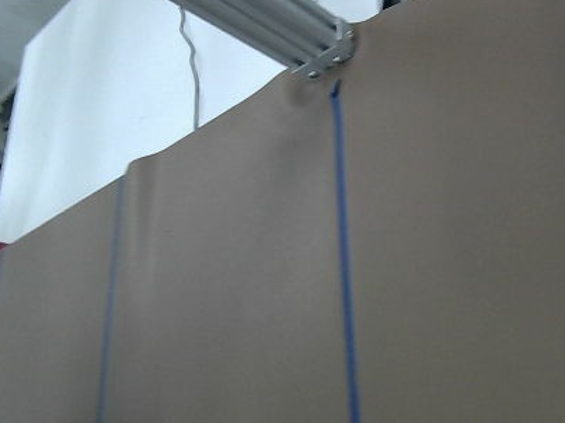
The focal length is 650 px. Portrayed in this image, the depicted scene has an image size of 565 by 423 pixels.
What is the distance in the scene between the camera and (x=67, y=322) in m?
0.90

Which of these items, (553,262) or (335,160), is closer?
(553,262)

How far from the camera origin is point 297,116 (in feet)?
2.10

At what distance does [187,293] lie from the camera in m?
0.70

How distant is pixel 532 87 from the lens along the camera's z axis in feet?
1.46

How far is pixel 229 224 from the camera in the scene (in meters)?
0.68

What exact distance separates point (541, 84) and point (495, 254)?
0.407 ft

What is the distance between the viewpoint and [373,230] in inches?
20.64

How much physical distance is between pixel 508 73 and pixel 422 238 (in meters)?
0.14

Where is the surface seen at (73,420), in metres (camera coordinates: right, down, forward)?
(-0.254, 0.256, 0.817)

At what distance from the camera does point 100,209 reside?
0.92 m

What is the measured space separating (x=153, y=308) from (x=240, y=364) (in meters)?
0.18

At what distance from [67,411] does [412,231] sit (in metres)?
0.55

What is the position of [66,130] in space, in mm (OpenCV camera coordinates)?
(-440, -165, 1379)

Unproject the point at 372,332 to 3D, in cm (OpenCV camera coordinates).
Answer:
(6.9, 9.4, 49.8)

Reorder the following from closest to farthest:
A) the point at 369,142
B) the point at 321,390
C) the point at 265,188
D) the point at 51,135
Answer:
the point at 321,390 < the point at 369,142 < the point at 265,188 < the point at 51,135

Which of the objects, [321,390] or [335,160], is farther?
[335,160]

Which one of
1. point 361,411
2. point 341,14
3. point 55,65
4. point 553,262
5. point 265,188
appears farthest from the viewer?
point 55,65

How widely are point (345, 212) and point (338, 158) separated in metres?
0.05

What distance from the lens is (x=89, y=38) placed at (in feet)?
4.70

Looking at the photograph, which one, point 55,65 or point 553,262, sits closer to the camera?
point 553,262

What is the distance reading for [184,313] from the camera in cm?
69.8

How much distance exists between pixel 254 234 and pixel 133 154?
0.54 meters
